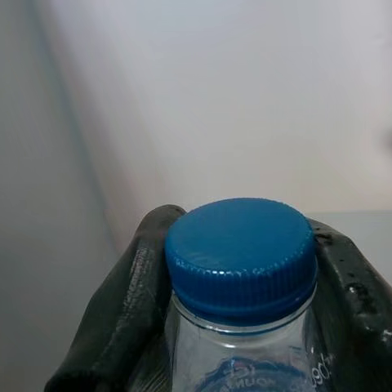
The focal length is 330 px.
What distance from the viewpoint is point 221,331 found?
0.065m

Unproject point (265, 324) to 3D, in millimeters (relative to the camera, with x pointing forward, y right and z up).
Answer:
(64, 13, -25)

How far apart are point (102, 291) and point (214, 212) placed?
3.1cm

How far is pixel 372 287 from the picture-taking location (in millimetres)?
62

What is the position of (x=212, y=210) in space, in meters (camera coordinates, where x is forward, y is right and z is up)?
(0.081, 0.004, -0.003)

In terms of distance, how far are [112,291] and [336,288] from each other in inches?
1.71

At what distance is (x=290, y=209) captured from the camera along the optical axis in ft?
0.254

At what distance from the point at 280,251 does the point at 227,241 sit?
0.011 m

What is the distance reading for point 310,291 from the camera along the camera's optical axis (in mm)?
68

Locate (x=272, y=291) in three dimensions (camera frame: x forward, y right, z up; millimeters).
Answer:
(62, 14, -18)

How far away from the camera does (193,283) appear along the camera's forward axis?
0.208 ft

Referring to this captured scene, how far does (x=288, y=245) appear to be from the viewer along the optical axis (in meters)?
0.065

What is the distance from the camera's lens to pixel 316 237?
73mm

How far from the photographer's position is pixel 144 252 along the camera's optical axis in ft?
0.232

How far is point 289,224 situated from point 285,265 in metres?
0.012

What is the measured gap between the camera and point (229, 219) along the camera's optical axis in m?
0.076
